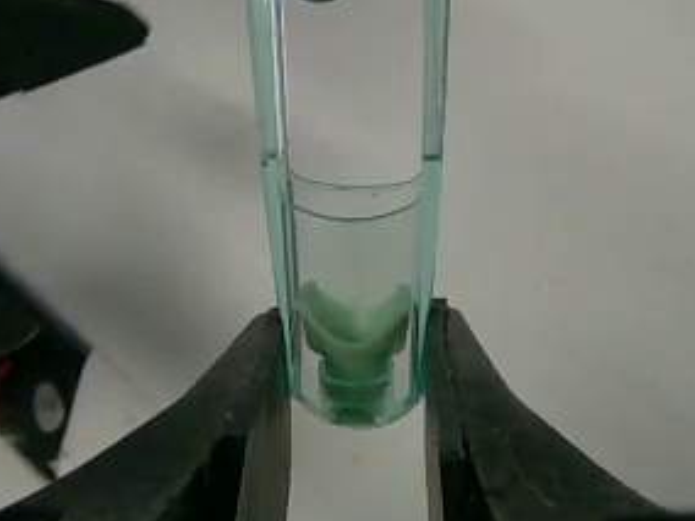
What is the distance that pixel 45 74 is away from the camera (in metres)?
0.305

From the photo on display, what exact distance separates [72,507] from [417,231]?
0.071 m

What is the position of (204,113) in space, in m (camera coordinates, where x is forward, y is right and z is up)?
(0.488, -0.072, 0.074)

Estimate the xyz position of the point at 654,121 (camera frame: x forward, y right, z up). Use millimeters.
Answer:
(320, 104, 47)

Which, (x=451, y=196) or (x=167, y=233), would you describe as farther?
(x=167, y=233)

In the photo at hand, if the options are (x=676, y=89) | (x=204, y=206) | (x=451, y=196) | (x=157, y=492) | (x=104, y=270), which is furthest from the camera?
(x=104, y=270)

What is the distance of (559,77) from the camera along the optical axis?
345mm

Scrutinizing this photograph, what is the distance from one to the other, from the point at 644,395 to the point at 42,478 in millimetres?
417

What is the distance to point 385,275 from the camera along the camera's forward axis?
139 millimetres

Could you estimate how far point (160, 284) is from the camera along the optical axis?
51.9 centimetres

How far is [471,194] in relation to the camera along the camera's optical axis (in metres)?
0.375

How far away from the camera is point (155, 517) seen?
0.074 meters

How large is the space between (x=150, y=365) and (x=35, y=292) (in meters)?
0.125

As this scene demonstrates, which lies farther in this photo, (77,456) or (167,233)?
(77,456)

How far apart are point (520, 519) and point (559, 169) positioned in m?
0.289

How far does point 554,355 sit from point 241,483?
271 millimetres

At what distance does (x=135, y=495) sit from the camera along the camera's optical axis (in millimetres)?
81

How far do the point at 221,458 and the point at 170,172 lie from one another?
16.91 inches

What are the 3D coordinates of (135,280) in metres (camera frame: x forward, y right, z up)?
(0.533, -0.114, -0.010)

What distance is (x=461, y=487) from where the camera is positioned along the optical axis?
0.087 m

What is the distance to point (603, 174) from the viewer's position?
335 mm

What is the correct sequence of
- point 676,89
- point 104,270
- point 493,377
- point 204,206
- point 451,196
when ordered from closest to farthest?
point 493,377 → point 676,89 → point 451,196 → point 204,206 → point 104,270

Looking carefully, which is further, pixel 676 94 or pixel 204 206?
pixel 204 206
